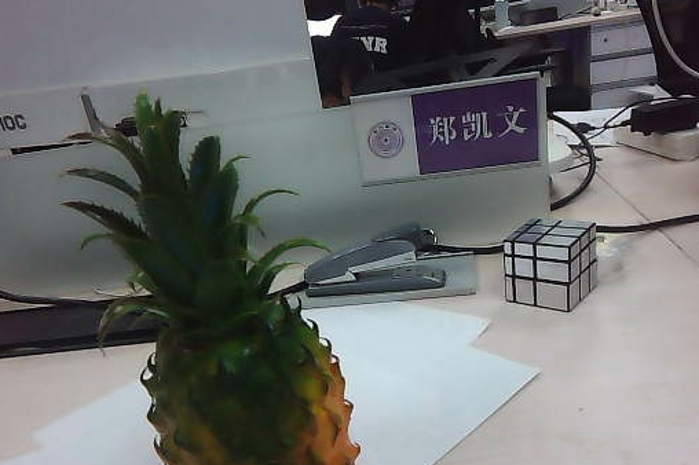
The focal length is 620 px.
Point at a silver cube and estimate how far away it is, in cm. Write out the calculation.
Location: (549, 262)
Endpoints: (504, 262), (597, 268)
Size in the image = sqrt((597 - 504)^2 + (268 - 262)^2) = 93 px
True size ≈ 7.8 cm
Depth = focal length * true size / size in the image = 620 * 7.8 / 93 = 52.0 cm
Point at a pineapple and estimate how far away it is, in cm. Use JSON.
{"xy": [248, 405], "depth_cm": 27.3}
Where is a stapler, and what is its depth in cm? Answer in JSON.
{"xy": [377, 262], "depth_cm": 58.8}
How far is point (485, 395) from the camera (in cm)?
42.0
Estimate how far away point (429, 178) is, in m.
0.639
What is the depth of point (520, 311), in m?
0.518
